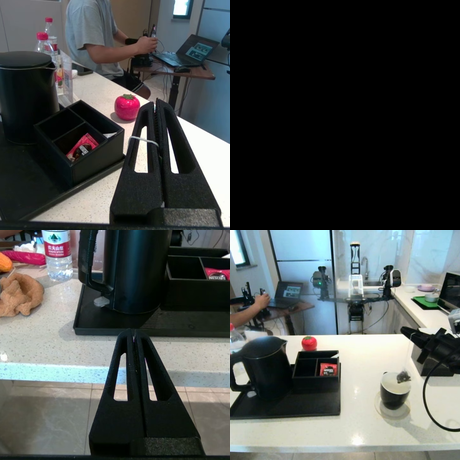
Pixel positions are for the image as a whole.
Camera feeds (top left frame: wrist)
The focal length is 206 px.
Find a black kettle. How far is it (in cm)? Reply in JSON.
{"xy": [24, 93], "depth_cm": 42.2}
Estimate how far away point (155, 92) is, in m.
2.821
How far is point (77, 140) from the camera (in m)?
0.434
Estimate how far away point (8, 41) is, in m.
1.824
